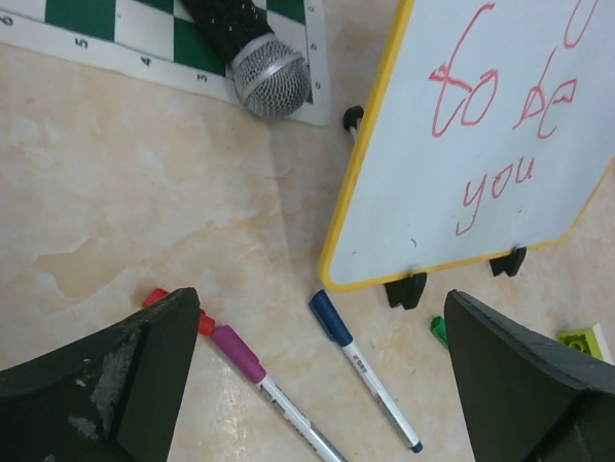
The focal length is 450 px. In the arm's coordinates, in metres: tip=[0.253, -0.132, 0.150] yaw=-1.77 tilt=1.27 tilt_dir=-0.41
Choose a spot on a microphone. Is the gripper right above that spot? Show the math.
Microphone: at (269, 67)
Where the gripper would land: (185, 343)
Offset right in the picture ≈ 0.019 m
Offset up in the picture ≈ 0.168 m
Picture right, in the arm's axes = (cos(yaw), sin(yaw)) = (cos(-1.77), sin(-1.77)) = (-0.198, -0.980)
Picture up, in the arm's axes = (-sin(yaw), cos(yaw)) = (0.980, -0.198)
Move = offset right × picture right + offset up × picture up = 0.019 × (-0.198, -0.980) + 0.168 × (0.980, -0.198) = (0.161, -0.052) m
New position = tip + move = (0.253, -0.132) + (0.161, -0.052) = (0.414, -0.184) m
Distance to move = √(0.161² + (-0.052)²) = 0.169 m
Lined up (within 0.02 m)? 0.169 ≥ 0.02, so no
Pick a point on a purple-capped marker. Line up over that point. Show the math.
Purple-capped marker: at (227, 340)
Where the gripper would land: (185, 343)
Offset right in the picture ≈ 0.021 m
Offset up in the picture ≈ 0.002 m
Picture right, in the arm's axes = (cos(yaw), sin(yaw)) = (cos(-1.77), sin(-1.77)) = (-0.198, -0.980)
Picture up, in the arm's axes = (-sin(yaw), cos(yaw)) = (0.980, -0.198)
Move = offset right × picture right + offset up × picture up = 0.021 × (-0.198, -0.980) + 0.002 × (0.980, -0.198) = (-0.002, -0.021) m
New position = tip + move = (0.253, -0.132) + (-0.002, -0.021) = (0.251, -0.153) m
Distance to move = √((-0.002)² + (-0.021)²) = 0.021 m
Lined up before the move (within 0.02 m)? 0.021 ≥ 0.02, so no
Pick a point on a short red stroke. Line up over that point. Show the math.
Short red stroke: at (442, 75)
Where the gripper would land: (185, 343)
Offset right in the picture ≈ 0.086 m
Offset up in the picture ≈ 0.138 m
Picture right, in the arm's axes = (cos(yaw), sin(yaw)) = (cos(-1.77), sin(-1.77)) = (-0.198, -0.980)
Picture up, in the arm's axes = (-sin(yaw), cos(yaw)) = (0.980, -0.198)
Move = offset right × picture right + offset up × picture up = 0.086 × (-0.198, -0.980) + 0.138 × (0.980, -0.198) = (0.118, -0.112) m
New position = tip + move = (0.253, -0.132) + (0.118, -0.112) = (0.371, -0.244) m
Distance to move = √(0.118² + (-0.112)²) = 0.163 m
Lined up before the move (within 0.02 m)? 0.163 ≥ 0.02, so no
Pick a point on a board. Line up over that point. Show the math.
Board: at (511, 93)
Where the gripper would land: (185, 343)
Offset right in the picture ≈ 0.157 m
Offset up in the picture ≈ 0.158 m
Picture right, in the arm's axes = (cos(yaw), sin(yaw)) = (cos(-1.77), sin(-1.77)) = (-0.198, -0.980)
Picture up, in the arm's axes = (-sin(yaw), cos(yaw)) = (0.980, -0.198)
Move = offset right × picture right + offset up × picture up = 0.157 × (-0.198, -0.980) + 0.158 × (0.980, -0.198) = (0.124, -0.185) m
New position = tip + move = (0.253, -0.132) + (0.124, -0.185) = (0.377, -0.317) m
Distance to move = √(0.124² + (-0.185)²) = 0.223 m
Lined up before the move (within 0.02 m)? 0.223 ≥ 0.02, so no
